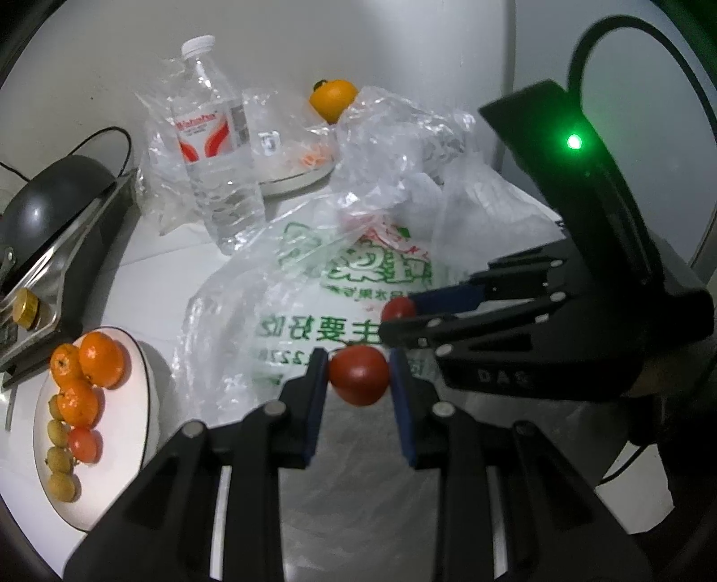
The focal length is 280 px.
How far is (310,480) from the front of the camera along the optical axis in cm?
12.2

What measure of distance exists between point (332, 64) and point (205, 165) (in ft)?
1.468

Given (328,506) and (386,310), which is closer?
(328,506)

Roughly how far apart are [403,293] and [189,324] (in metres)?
0.159

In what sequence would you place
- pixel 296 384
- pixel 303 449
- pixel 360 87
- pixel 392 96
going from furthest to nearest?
pixel 360 87
pixel 392 96
pixel 296 384
pixel 303 449

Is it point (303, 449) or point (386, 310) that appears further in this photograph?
point (386, 310)

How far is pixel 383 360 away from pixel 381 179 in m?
0.165

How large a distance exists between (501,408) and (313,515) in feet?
0.419

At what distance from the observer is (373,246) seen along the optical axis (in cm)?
25.2

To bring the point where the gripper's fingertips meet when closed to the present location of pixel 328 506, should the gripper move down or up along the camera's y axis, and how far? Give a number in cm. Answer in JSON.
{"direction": "down", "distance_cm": 8.0}

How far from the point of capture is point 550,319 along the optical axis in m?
0.082

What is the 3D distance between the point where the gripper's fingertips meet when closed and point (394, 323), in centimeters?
3.7

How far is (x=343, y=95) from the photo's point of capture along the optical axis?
0.403 metres

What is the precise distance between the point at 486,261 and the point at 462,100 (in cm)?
63.1

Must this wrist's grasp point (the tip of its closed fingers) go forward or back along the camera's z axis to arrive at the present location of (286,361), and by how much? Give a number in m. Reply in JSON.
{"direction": "forward", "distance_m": 0.050}

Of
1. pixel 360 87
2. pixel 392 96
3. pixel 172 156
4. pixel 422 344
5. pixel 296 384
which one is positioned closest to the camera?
pixel 296 384

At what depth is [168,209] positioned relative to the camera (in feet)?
0.999

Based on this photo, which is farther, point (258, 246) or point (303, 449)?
point (258, 246)

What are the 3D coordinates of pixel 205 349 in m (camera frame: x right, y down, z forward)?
(-0.090, 0.036, 0.144)

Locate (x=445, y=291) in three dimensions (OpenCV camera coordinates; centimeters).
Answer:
(5.7, 0.1, 17.0)

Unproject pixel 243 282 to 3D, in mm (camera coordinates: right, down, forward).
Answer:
(-84, -5, 194)

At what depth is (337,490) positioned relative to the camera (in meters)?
0.118

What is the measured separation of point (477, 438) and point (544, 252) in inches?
5.05

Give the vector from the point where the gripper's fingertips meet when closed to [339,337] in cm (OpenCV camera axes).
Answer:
(-1.2, -0.1, 6.3)

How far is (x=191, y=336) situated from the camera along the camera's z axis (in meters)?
0.135

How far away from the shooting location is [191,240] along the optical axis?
300 millimetres

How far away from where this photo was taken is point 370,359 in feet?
0.369
